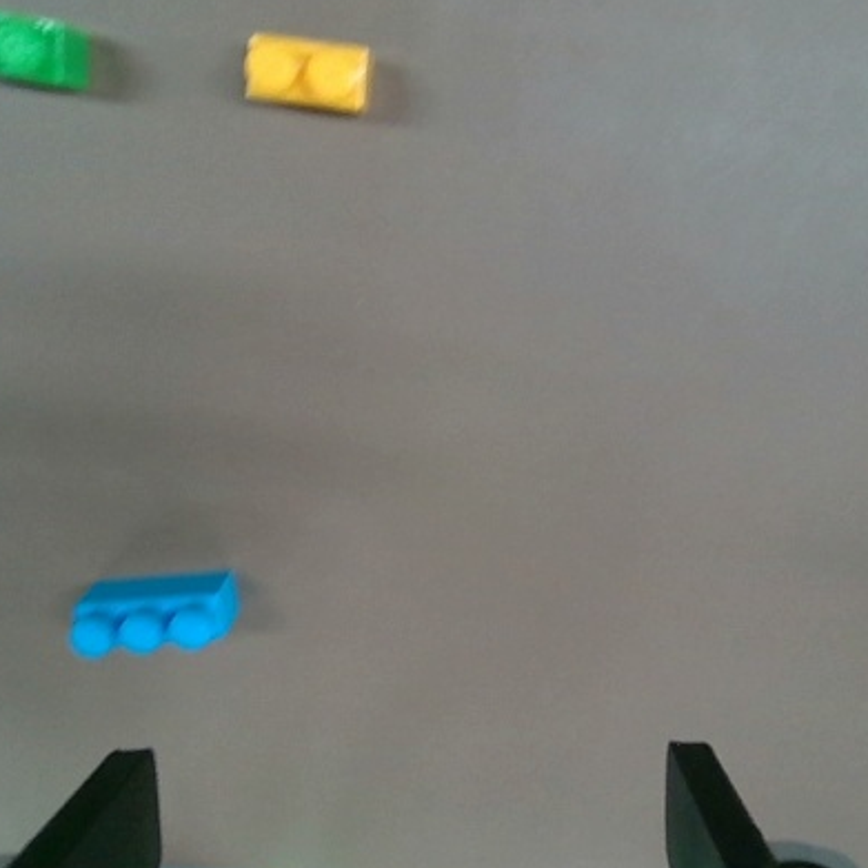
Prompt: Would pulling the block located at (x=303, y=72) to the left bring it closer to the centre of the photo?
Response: No.

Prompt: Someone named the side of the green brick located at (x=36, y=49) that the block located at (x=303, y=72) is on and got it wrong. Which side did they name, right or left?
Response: Left.

